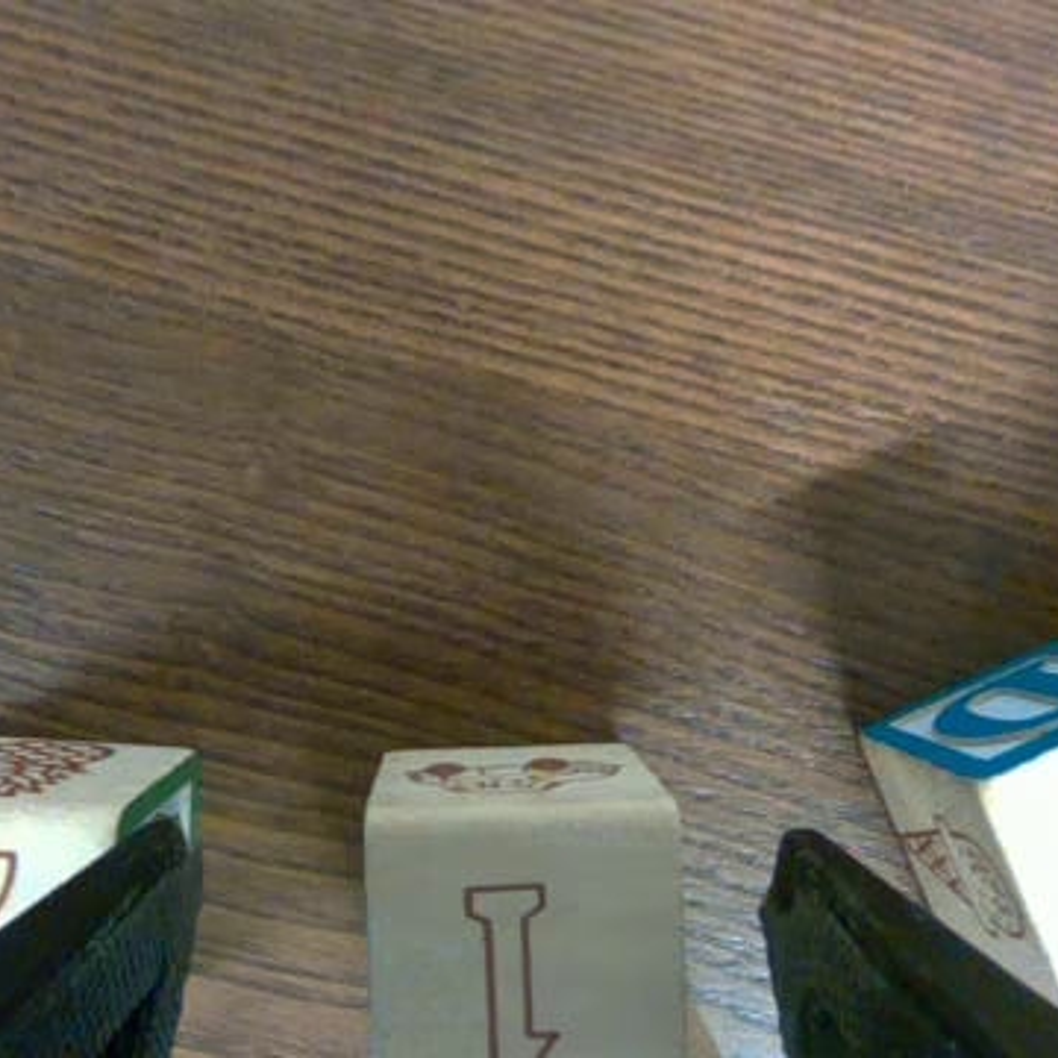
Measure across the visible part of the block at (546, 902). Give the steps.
Real size: about 3.0 cm
Endpoints: (369, 908), (683, 899)
Size in the image = sqrt((683 - 369)^2 + (908 - 899)^2) = 314 px
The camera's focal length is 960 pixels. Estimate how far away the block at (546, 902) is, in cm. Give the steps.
Depth = focal length * real size / size in the image = 960 * 3.0 / 314 = 9.2 cm
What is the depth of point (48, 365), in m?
0.12
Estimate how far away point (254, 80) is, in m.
0.12
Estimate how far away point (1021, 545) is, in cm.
12.4
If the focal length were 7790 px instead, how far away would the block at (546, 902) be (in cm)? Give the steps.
Depth = focal length * real size / size in the image = 7790 * 3.0 / 314 = 74.4 cm
